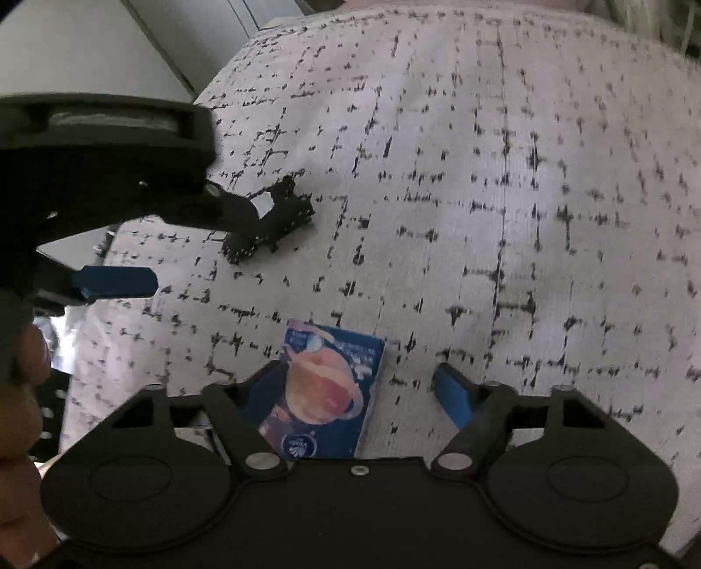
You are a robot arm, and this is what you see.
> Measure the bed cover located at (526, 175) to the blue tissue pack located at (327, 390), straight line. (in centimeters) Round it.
17 cm
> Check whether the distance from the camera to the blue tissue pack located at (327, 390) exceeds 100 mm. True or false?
True
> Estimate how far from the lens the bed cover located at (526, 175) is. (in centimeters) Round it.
17 cm
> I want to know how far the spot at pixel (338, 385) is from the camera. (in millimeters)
142 mm
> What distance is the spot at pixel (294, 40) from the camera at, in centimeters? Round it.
30 cm
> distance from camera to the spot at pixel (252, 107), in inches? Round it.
10 in
